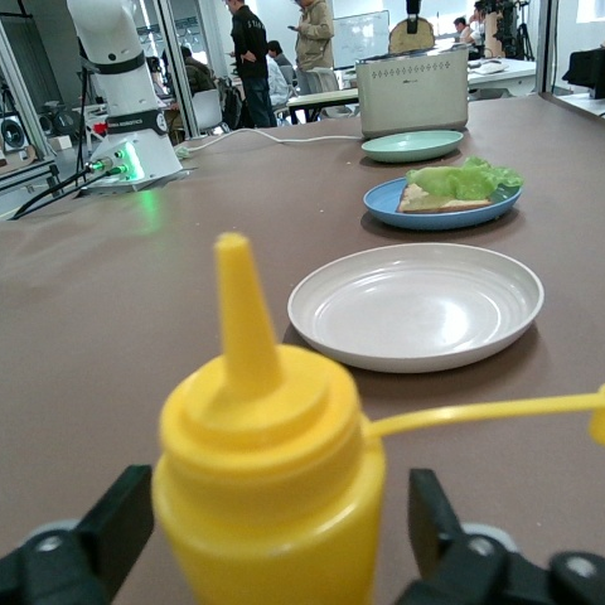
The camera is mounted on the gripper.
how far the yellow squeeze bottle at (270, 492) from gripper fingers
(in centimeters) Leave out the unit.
9.7
